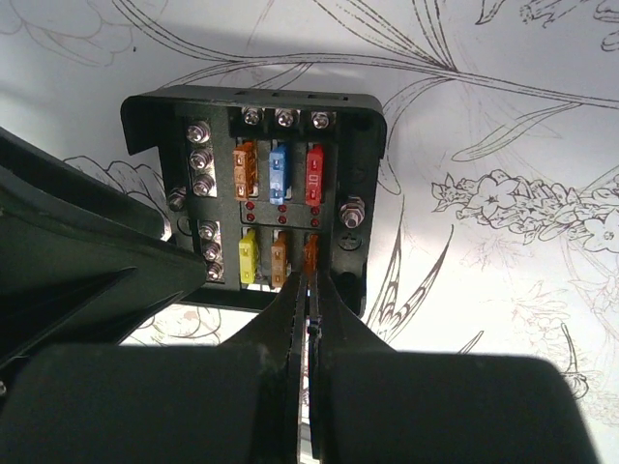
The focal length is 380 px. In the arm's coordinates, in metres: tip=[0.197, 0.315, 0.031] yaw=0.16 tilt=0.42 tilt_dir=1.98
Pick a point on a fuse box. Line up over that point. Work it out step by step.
Fuse box: at (256, 208)
Going straight down, the gripper lands at: (308, 241)
Gap right in the picture ≈ -0.016 m
Gap up in the picture ≈ 0.027 m
Picture right, in the arm's axes = (cos(yaw), sin(yaw)) = (cos(0.16), sin(0.16)) = (0.987, 0.159)
Picture up, in the arm's axes = (-sin(yaw), cos(yaw)) = (-0.159, 0.987)
Move = gap right × picture right + gap up × picture up = -0.016 × (0.987, 0.159) + 0.027 × (-0.159, 0.987) = (-0.020, 0.024) m
New position = tip + move = (0.197, 0.315) + (-0.020, 0.024) = (0.177, 0.339) m
Length of the move = √((-0.020)² + 0.024²) = 0.031 m
Lined up to begin with (within 0.02 m)? 0.031 ≥ 0.02, so no
